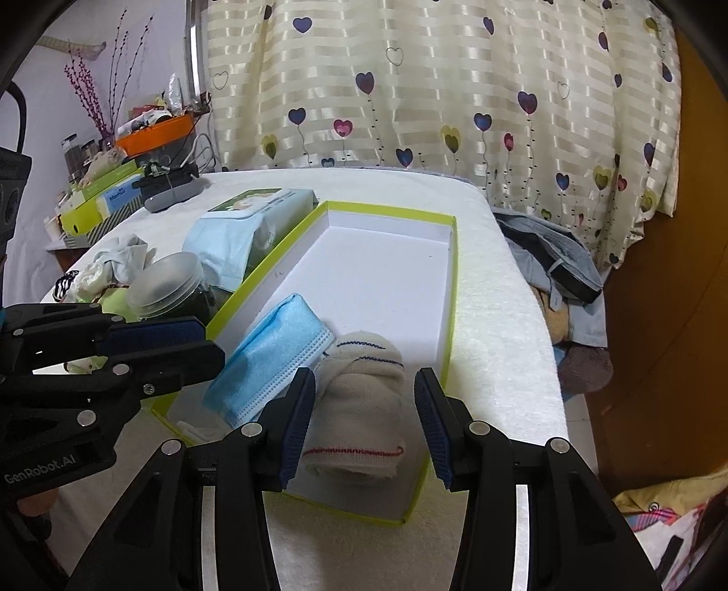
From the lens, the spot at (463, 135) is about 23 in away.
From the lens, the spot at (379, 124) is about 24 in away.
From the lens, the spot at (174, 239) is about 14 in away.
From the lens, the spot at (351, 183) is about 18 in away.
